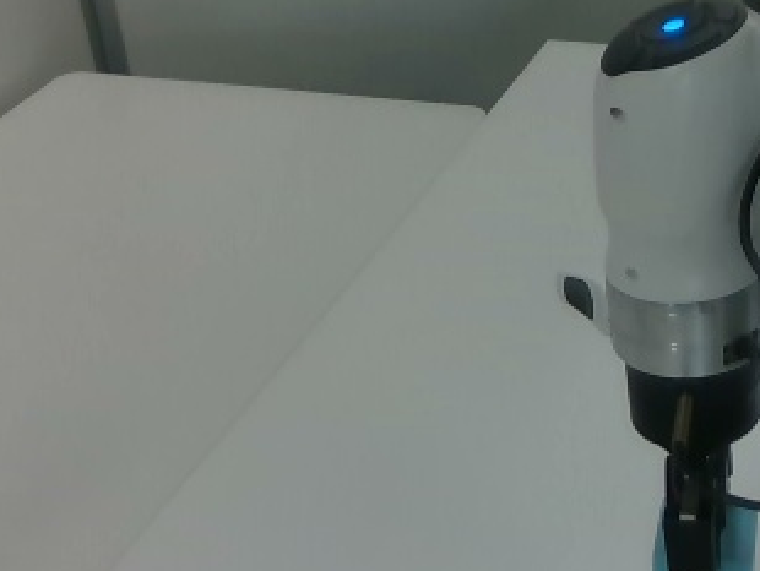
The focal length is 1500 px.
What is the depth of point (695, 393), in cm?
80.3
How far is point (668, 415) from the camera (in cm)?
81.3
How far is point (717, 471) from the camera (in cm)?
85.1
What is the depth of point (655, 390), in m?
0.809
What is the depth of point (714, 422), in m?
0.811
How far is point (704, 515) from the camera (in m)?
0.816
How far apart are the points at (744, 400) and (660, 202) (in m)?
0.140
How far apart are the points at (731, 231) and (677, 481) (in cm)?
15.8
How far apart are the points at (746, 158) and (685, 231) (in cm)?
4.5
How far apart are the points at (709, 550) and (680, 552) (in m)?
0.017
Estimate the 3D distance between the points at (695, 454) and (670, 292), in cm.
10.9
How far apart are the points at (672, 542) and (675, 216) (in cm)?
19.4
